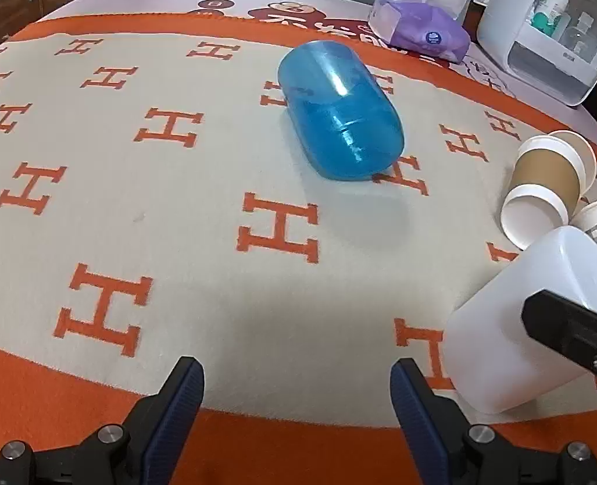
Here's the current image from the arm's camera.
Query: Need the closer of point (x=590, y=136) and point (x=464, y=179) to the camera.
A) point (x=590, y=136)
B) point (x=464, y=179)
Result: B
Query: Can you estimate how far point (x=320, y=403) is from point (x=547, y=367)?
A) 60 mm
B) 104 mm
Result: B
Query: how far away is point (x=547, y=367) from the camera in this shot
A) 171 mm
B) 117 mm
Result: B
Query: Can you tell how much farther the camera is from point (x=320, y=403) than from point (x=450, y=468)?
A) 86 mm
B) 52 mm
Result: A
